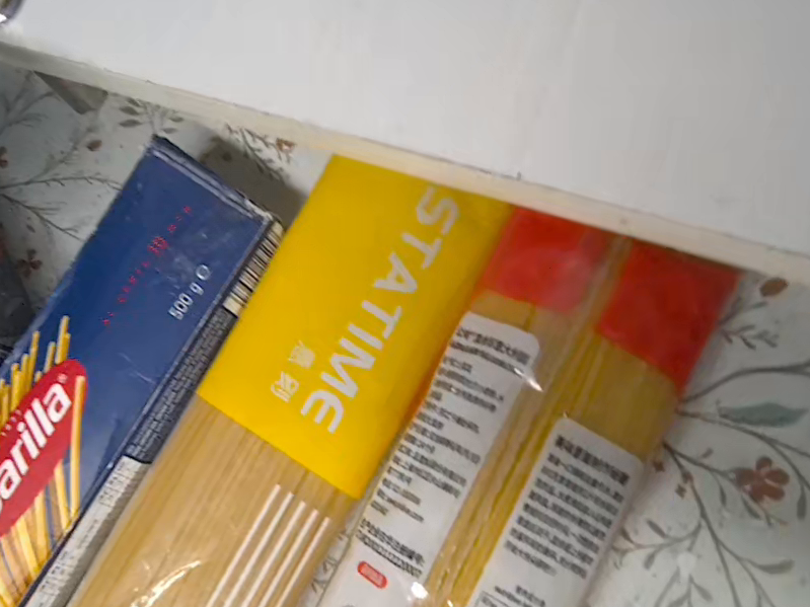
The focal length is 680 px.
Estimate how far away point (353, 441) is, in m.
0.258
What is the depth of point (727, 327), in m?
0.256
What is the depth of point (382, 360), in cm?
26.1
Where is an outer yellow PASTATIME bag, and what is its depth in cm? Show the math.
Position in the image: (207, 563)
Endpoints: (156, 462), (324, 551)
Size in the image = √((324 − 156)² + (551 − 462)²) = 190 px
Real size ≈ 7.4 cm
Distance = focal length × real size / size in the image = 680 × 7.4 / 190 = 26.5 cm
